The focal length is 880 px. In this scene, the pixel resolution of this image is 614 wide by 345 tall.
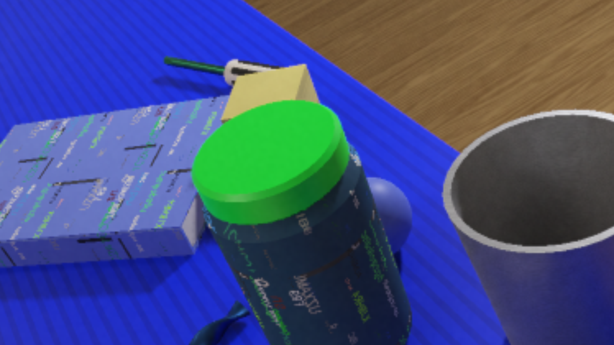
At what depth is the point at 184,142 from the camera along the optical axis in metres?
0.539

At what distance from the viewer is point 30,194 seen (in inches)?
21.57

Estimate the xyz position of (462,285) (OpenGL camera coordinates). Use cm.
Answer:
(7.2, -5.2, -40.5)

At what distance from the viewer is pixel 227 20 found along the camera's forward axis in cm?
69.9

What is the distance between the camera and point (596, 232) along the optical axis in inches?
14.23

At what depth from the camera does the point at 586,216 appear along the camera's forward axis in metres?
0.360

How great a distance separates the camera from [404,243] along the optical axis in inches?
17.26

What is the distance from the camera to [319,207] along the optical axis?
32.3cm

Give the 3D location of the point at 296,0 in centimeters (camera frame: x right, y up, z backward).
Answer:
(-2.5, 40.0, -211.5)

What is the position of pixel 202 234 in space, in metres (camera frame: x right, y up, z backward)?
(-0.059, -0.035, -0.496)

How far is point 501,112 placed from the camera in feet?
5.025

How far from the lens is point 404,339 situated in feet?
1.243
